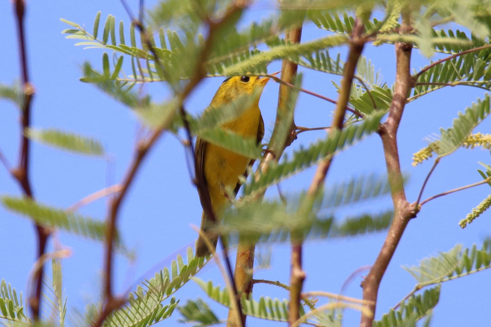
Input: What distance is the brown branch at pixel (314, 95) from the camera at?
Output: about 536 mm
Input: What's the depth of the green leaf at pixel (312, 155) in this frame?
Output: about 403 mm
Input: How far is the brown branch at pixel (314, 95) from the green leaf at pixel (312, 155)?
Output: about 139 mm
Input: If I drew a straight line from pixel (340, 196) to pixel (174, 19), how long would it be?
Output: about 104 mm
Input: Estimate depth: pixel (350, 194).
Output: about 379 mm
